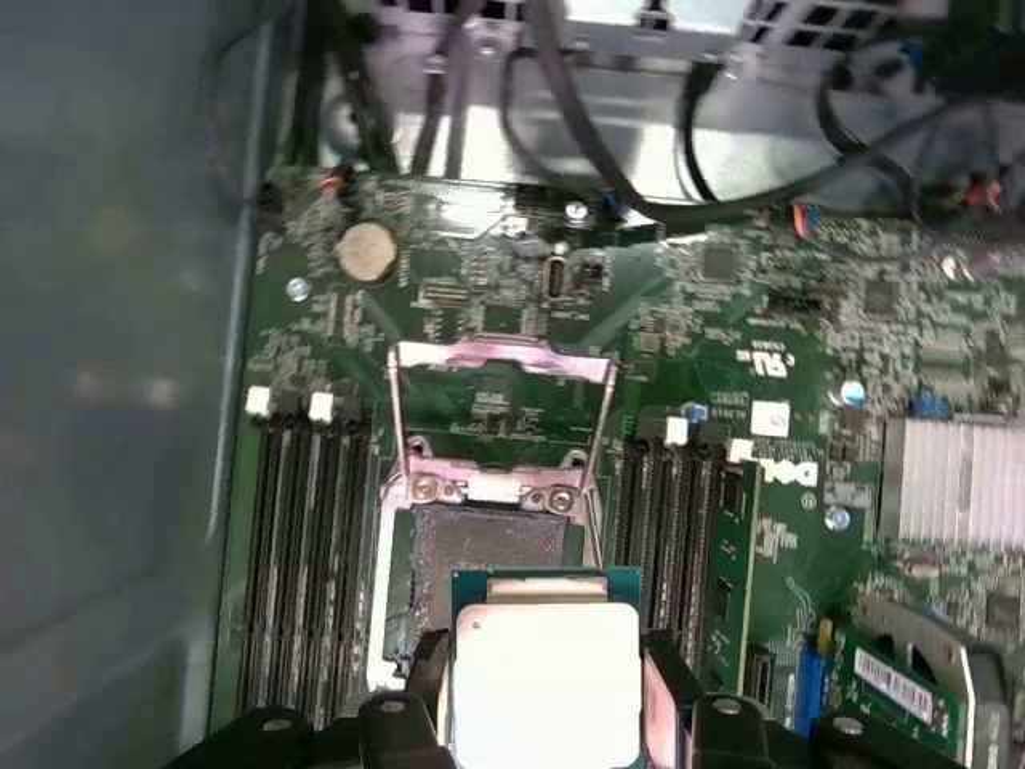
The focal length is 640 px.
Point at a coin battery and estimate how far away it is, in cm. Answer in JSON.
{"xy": [365, 250], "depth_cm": 21.7}
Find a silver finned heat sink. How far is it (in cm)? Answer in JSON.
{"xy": [953, 483], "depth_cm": 21.2}
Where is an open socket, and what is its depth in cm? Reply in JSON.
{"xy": [482, 553], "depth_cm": 21.7}
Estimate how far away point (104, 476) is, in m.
0.151
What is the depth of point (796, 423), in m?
0.222
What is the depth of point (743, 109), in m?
0.238
